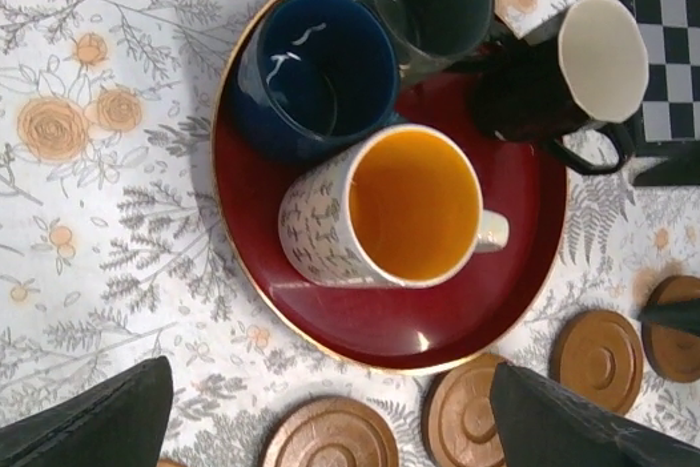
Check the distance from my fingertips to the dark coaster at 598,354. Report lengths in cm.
44.9 centimeters.
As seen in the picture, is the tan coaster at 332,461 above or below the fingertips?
Below.
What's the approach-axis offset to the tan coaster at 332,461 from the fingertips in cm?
10.2 centimeters.
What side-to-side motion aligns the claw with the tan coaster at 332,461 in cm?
Left: 0.4 centimeters.
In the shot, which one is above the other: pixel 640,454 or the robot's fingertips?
The robot's fingertips.
